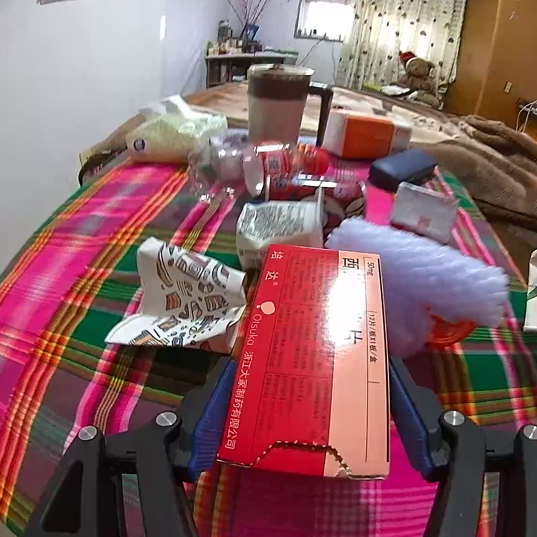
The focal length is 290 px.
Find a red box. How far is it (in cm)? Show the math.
Pixel: (315, 357)
Edges: (239, 355), (387, 367)
Apparent size = sqrt((387 - 239)**2 + (367 - 355)**2) = 148 px
True size ~ 5.5 cm
Distance from the camera = focal length * true size / apparent size = 290 * 5.5 / 148 = 10.8 cm
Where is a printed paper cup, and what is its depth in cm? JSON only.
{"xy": [180, 301], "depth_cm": 16.8}
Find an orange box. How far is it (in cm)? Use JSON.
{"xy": [361, 135], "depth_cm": 37.1}
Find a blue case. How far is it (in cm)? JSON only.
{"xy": [403, 168], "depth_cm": 35.5}
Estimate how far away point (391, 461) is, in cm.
12.9
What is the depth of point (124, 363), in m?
0.147
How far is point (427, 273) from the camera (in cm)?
15.1
